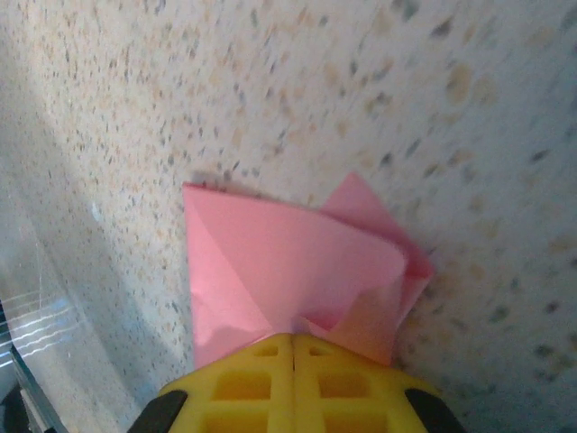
Can you see whether the spot at pixel (247, 363) or the spot at pixel (177, 195) is farther from the camera? Format: JSON
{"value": "spot at pixel (177, 195)"}
Does the camera see the spot at pixel (328, 111) from a shorter distance than the spot at pixel (94, 36)? Format: JSON
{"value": true}
What depth would a depth sensor at the camera report for the spot at pixel (35, 13) (m)? A rough figure will do. Format: JSON
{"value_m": 0.17}
What is the depth value of the spot at pixel (40, 181) (m)? A rough figure will do. Format: JSON
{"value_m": 0.23}
Is the camera more than 0.04 m away from the spot at pixel (292, 274)? Format: JSON
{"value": true}
